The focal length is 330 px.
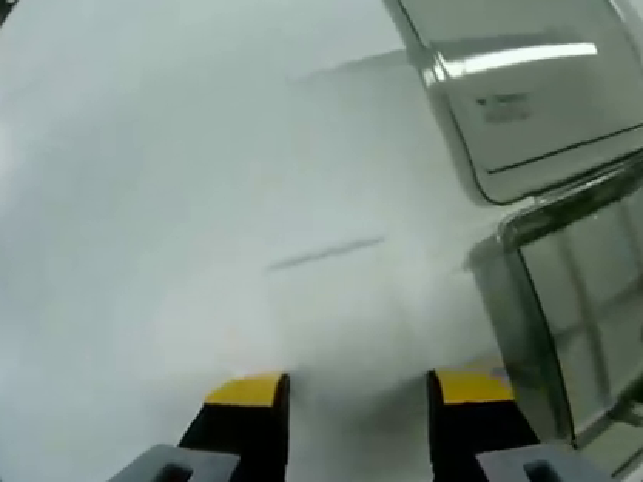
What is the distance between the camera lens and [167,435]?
0.13 meters

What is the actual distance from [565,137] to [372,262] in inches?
3.88

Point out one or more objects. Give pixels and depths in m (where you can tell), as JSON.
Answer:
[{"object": "white bench", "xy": [153, 153], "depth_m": 0.164}, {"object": "clear box", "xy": [616, 322]}]

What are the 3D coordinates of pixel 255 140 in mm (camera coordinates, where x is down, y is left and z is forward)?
(-50, 34, 157)

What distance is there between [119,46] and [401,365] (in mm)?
300

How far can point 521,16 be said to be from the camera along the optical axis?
0.323ft

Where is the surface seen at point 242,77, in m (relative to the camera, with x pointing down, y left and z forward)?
(-0.093, 0.047, 0.168)

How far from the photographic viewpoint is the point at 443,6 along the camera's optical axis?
3.89 inches

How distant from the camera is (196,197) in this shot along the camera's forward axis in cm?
15.4

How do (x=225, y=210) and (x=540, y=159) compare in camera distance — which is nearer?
(x=540, y=159)

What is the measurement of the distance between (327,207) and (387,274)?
4.0 centimetres

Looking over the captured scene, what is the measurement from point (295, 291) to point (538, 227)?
11.6cm

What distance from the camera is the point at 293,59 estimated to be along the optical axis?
0.547 feet

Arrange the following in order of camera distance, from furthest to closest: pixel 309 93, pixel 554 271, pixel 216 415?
pixel 309 93 → pixel 554 271 → pixel 216 415

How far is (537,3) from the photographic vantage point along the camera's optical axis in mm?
97

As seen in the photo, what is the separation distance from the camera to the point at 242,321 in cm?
13.8

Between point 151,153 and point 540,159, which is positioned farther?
point 151,153

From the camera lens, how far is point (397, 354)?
0.419ft
